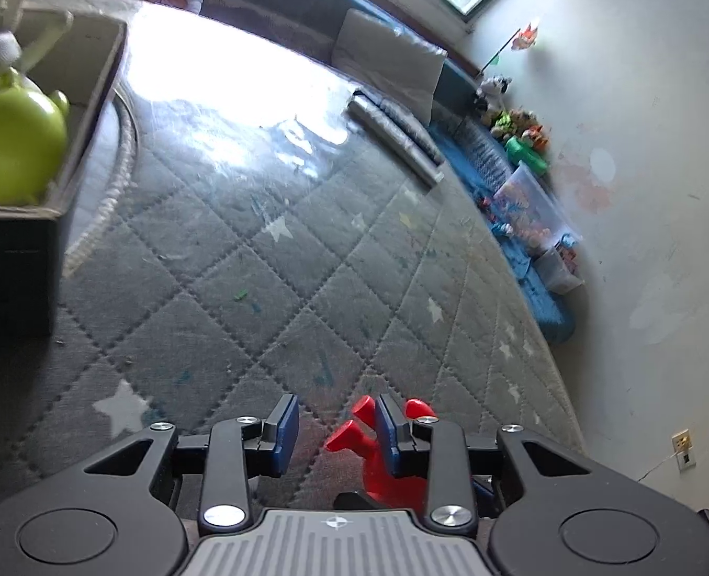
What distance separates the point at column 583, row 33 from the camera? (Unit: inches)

66.3 in.

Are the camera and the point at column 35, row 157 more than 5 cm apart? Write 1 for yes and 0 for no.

1

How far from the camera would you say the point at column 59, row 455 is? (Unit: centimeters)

10.4 cm.

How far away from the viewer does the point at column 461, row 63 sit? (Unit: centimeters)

225.1 cm.

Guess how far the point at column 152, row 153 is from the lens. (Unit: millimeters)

220 mm.

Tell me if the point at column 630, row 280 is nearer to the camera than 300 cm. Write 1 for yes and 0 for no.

1

